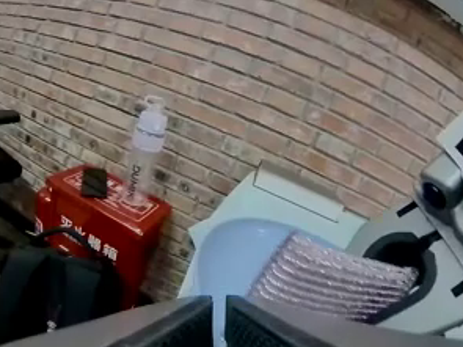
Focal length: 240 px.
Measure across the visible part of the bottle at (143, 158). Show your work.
Physical size ≈ 31.1 cm
Edges: (133, 204), (157, 98)
Size in the image = √((157 - 133)² + (204 - 98)²) = 109 px
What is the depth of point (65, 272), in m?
0.443
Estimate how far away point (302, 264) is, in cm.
11.4
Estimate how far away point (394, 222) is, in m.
0.140
